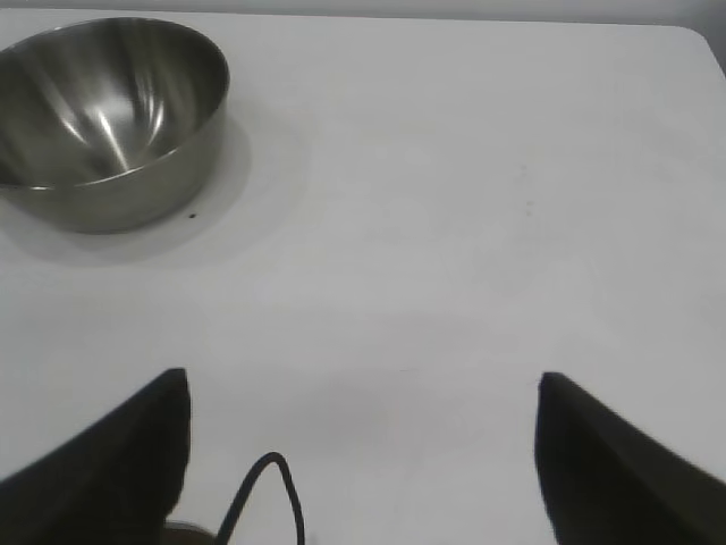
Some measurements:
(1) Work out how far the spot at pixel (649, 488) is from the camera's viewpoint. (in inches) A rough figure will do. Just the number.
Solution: 3
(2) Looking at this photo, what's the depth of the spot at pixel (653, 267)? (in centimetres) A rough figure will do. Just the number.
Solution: 39
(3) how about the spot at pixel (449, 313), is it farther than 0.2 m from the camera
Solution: Yes.
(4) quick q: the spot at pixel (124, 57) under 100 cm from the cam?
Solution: Yes.
